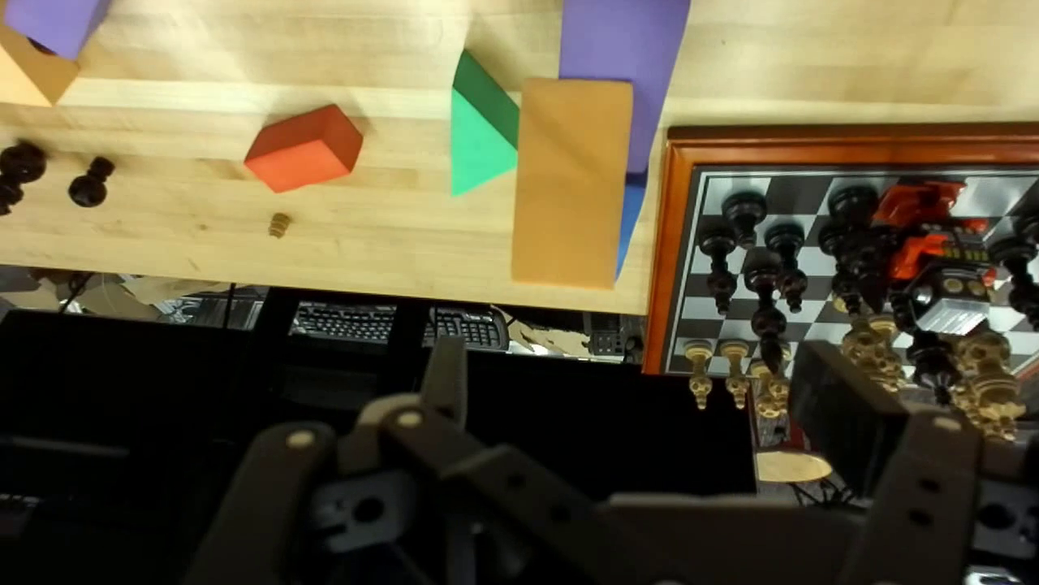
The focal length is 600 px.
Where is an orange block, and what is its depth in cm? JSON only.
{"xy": [571, 182], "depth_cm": 20.7}
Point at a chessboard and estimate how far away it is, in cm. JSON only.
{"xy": [852, 136], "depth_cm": 37.6}
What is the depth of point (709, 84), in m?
0.37
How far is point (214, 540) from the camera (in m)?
0.08
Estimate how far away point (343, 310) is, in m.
1.20
